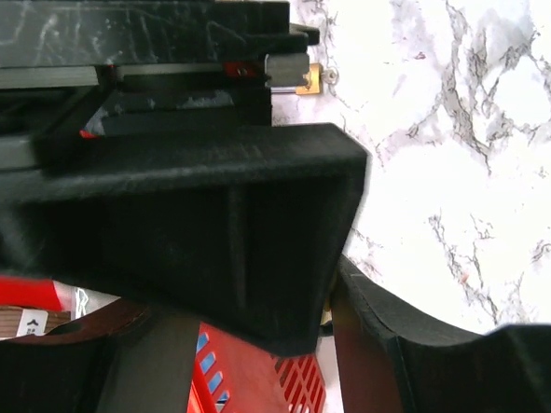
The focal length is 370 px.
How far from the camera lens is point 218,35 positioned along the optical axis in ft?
0.22

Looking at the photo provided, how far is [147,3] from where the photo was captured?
62mm

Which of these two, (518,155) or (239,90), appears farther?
(518,155)

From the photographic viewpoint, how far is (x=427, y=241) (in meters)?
0.37

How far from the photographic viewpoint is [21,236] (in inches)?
2.55

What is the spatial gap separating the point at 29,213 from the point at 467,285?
0.39 metres

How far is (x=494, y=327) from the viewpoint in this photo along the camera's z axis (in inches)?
14.03

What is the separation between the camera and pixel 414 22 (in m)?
0.33

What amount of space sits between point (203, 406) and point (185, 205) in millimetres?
189

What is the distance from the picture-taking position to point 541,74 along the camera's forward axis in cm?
30.3

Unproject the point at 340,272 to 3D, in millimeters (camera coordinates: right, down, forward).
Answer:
(21, 21, 117)

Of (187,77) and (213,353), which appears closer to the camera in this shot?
(187,77)

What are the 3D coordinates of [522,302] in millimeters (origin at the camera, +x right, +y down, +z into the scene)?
(239, 93, 342)

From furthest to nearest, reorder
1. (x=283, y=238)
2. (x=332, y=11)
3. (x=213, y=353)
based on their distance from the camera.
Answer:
1. (x=332, y=11)
2. (x=213, y=353)
3. (x=283, y=238)

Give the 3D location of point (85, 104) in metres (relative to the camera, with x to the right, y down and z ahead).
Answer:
(-0.037, -0.020, 0.071)

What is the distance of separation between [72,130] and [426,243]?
0.36 meters

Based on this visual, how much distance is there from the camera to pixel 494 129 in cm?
32.4

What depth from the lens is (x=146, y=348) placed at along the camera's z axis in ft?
0.27

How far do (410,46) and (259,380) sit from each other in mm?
332

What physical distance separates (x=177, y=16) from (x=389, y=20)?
1.104 feet

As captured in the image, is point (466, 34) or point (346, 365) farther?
point (466, 34)

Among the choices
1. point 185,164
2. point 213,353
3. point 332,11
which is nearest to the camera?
point 185,164

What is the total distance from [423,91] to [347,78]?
75 mm
